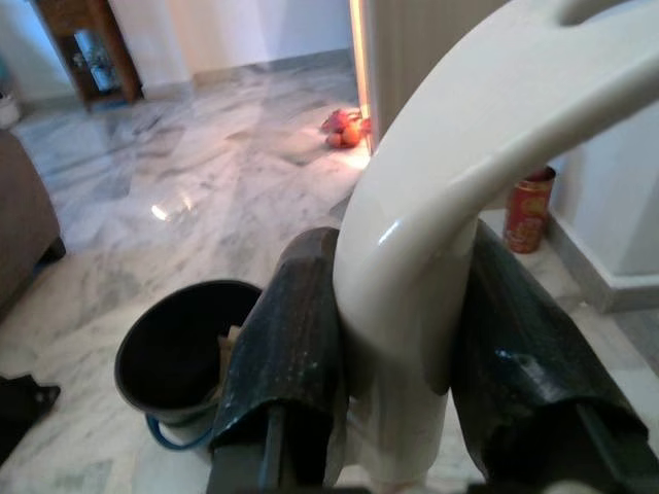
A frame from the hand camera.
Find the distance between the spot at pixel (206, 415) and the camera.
624mm
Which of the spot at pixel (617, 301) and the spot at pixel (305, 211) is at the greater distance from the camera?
The spot at pixel (305, 211)
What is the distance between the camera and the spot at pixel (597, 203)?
948mm
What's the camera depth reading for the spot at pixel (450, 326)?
63mm
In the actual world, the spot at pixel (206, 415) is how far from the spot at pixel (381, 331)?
646mm
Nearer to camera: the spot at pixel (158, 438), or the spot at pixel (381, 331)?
The spot at pixel (381, 331)
